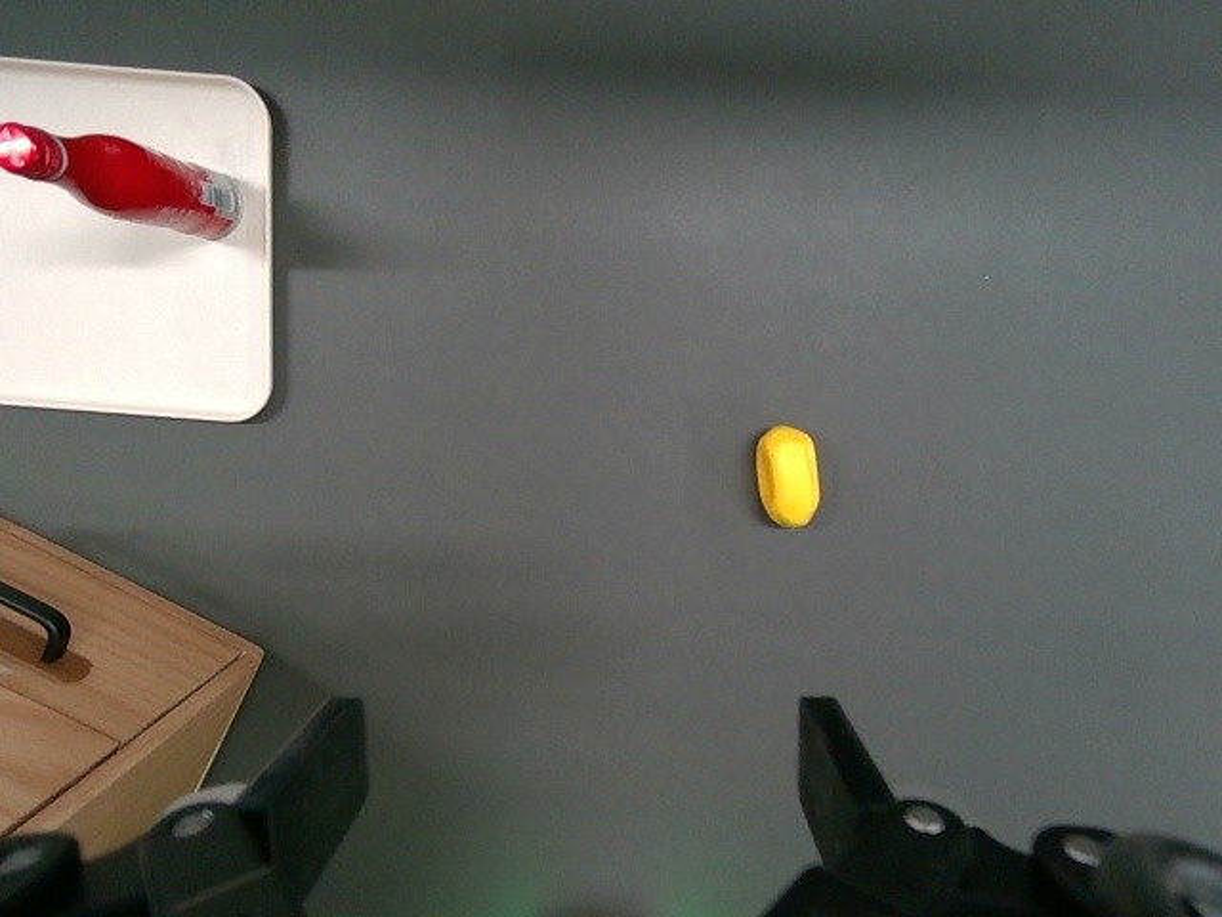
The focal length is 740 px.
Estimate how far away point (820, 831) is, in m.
0.121
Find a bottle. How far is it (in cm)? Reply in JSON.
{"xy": [126, 176], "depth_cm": 45.1}
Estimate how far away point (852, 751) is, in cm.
11.3
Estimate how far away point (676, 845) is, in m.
0.677
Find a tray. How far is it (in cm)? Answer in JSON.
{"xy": [134, 354], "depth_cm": 60.0}
